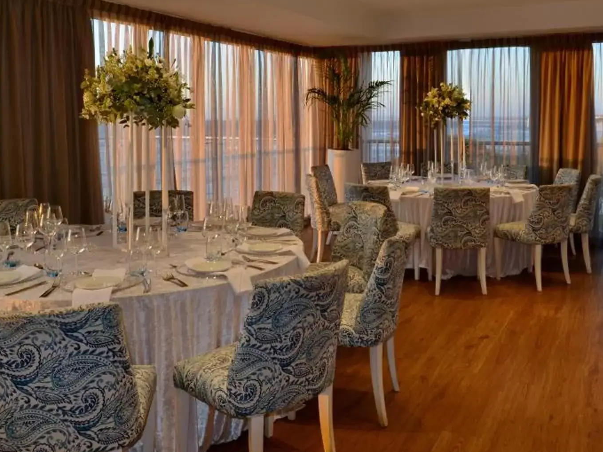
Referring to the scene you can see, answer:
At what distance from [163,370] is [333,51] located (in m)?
7.40

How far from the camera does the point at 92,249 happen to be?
3.84 metres

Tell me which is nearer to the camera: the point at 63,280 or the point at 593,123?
the point at 63,280

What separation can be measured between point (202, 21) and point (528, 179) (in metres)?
4.73

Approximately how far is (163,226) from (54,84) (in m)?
2.84

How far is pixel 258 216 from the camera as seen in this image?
5.02m

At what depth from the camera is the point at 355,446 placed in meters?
3.33

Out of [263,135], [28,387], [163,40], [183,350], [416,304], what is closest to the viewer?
[28,387]

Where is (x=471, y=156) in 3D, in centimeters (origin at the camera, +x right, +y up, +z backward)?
(244, 99, -879)

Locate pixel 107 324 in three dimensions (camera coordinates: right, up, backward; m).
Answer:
(-0.63, -0.32, -2.29)

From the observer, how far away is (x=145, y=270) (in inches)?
122

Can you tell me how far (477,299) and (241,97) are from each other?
425 cm

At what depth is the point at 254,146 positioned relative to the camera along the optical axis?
28.3 feet

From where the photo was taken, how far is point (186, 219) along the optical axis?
429 centimetres

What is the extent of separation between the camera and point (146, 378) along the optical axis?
9.08 ft

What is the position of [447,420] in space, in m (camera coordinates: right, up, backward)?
(0.80, -1.04, -3.52)

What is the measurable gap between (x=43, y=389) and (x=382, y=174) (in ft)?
20.6

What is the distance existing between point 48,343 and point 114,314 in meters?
0.22

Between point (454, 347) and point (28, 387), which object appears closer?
point (28, 387)

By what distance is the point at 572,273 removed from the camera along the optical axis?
656 cm

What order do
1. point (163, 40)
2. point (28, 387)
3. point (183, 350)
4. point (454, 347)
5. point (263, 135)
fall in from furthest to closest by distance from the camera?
point (263, 135) → point (163, 40) → point (454, 347) → point (183, 350) → point (28, 387)

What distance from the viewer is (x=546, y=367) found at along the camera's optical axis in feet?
13.6

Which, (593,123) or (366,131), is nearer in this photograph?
(593,123)
